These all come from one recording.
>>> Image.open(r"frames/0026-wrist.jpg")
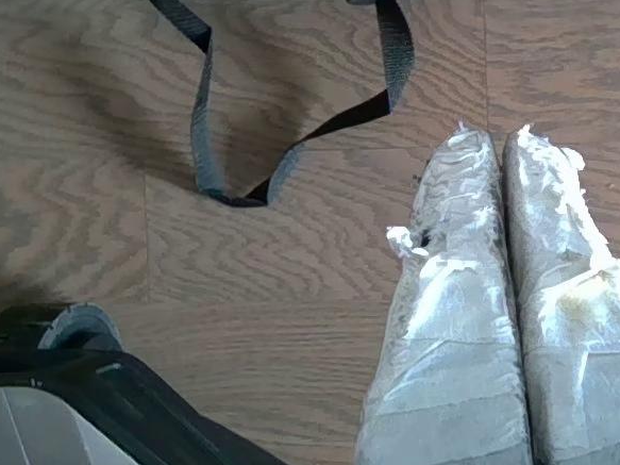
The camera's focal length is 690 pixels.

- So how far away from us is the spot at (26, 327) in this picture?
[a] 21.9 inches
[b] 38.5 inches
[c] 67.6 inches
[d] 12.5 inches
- [a] 21.9 inches
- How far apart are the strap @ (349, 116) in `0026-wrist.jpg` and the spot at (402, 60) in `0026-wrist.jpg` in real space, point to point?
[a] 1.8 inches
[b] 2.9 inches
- [b] 2.9 inches
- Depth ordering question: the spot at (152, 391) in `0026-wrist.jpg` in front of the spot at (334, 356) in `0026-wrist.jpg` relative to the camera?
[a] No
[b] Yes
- [b] Yes
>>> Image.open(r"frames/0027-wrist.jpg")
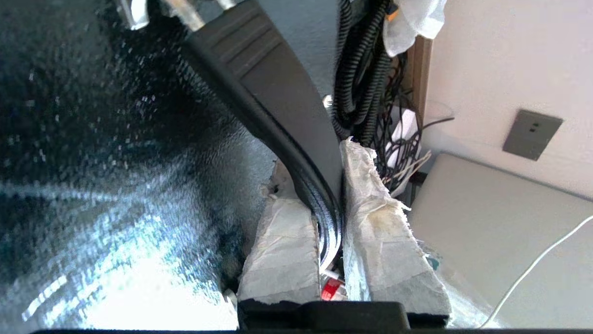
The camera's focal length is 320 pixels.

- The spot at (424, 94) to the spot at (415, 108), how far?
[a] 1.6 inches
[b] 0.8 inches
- [a] 1.6 inches
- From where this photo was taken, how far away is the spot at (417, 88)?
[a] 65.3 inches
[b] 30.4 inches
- [b] 30.4 inches
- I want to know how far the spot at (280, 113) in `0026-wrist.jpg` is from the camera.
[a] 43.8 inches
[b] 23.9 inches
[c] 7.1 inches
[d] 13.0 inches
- [b] 23.9 inches
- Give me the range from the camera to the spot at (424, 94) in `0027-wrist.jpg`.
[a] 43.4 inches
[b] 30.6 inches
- [b] 30.6 inches
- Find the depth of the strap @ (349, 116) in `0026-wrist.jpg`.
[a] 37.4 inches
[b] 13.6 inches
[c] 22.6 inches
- [c] 22.6 inches
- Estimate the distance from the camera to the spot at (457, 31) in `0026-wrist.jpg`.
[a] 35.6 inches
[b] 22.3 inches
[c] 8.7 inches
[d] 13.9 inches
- [b] 22.3 inches
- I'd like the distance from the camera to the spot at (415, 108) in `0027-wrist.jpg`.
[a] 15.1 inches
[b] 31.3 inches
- [b] 31.3 inches
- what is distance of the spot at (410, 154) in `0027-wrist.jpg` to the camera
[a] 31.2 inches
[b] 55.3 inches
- [a] 31.2 inches
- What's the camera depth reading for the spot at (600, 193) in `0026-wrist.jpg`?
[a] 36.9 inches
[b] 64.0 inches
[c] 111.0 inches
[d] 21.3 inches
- [d] 21.3 inches
